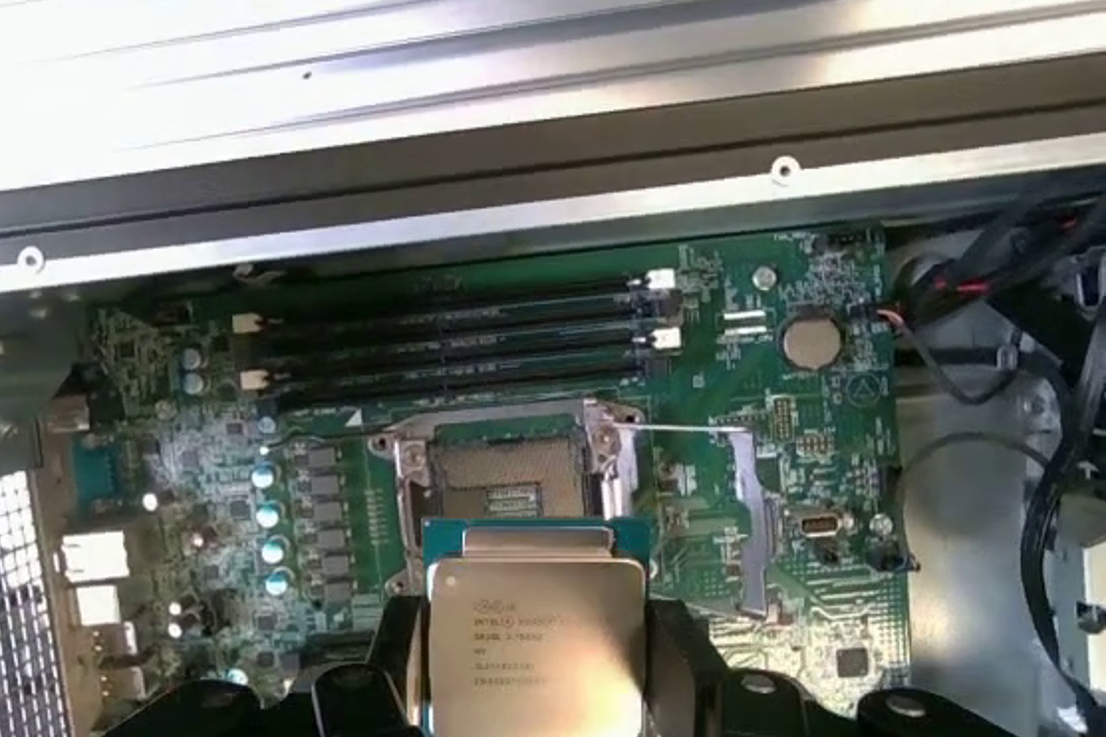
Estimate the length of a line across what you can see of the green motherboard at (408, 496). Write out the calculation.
Real size ≈ 30.3 cm
Opposite edges: (79, 517), (896, 466)
Size in the image = √((896 − 79)² + (517 − 466)²) = 819 px
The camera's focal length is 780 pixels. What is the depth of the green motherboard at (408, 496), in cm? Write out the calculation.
Depth = focal length × real size ÷ size in the image = 780 × 30.3 ÷ 819 = 28.9 cm
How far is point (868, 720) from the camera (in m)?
0.097
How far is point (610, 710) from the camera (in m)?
0.138
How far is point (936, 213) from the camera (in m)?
0.274
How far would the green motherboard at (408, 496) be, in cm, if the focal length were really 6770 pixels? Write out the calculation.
Depth = focal length × real size ÷ size in the image = 6770 × 30.3 ÷ 819 = 250.5 cm
